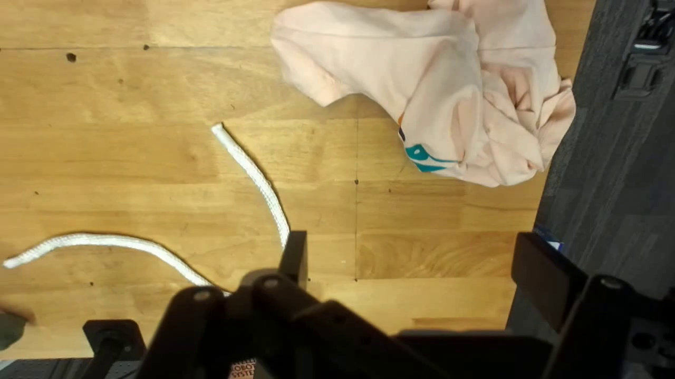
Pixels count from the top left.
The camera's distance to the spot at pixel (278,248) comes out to 0.507m.
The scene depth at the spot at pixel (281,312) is 0.101m.
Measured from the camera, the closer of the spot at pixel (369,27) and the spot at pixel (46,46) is the spot at pixel (369,27).
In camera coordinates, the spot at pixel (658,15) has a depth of 1.126m.
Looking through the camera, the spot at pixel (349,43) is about 0.337m away.
